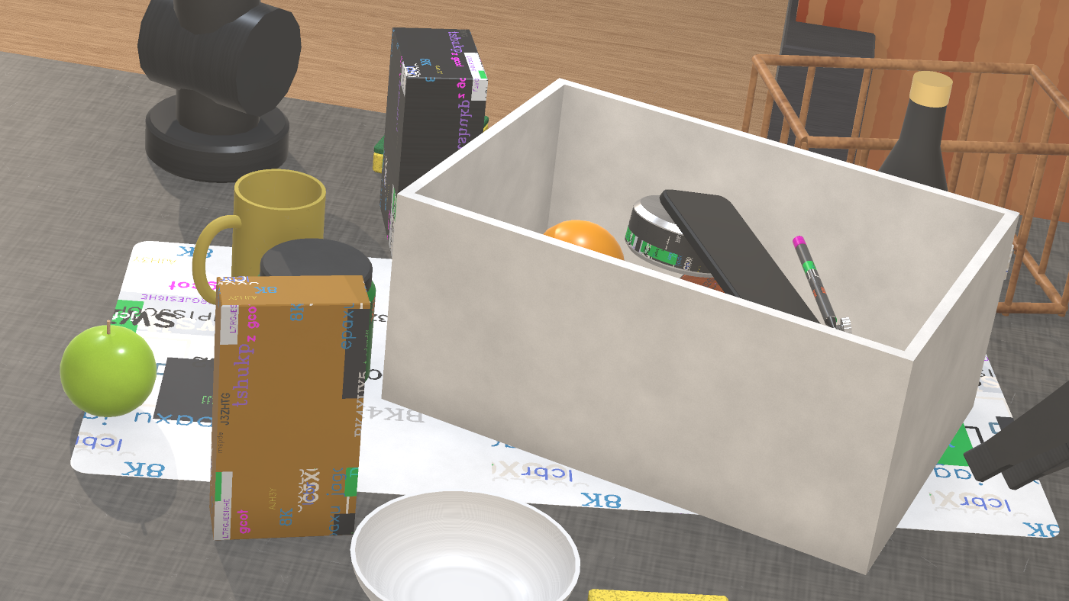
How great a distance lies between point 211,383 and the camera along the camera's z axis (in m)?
1.548

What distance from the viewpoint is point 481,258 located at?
1459 millimetres

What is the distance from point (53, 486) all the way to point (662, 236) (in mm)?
467

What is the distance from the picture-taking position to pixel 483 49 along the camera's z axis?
3914mm

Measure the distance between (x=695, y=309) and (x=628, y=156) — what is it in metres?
0.299

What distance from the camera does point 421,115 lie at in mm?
1677

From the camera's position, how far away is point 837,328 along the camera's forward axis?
147.8 cm

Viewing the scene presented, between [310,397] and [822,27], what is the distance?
2185 mm

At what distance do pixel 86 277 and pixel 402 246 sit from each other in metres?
0.317

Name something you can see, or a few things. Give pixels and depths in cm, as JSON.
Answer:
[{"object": "box", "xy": [287, 405], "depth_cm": 133.9}]

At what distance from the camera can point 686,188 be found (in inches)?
65.20

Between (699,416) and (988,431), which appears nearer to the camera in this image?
(699,416)

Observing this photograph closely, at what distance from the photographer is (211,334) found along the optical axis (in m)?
1.608

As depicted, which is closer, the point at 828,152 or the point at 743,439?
the point at 743,439

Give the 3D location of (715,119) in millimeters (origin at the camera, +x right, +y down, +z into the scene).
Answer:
(322, -324, 3743)

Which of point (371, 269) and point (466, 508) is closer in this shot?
point (466, 508)

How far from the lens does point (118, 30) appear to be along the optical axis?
3821 mm

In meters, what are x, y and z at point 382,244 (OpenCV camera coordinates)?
(-0.127, -0.047, 1.764)
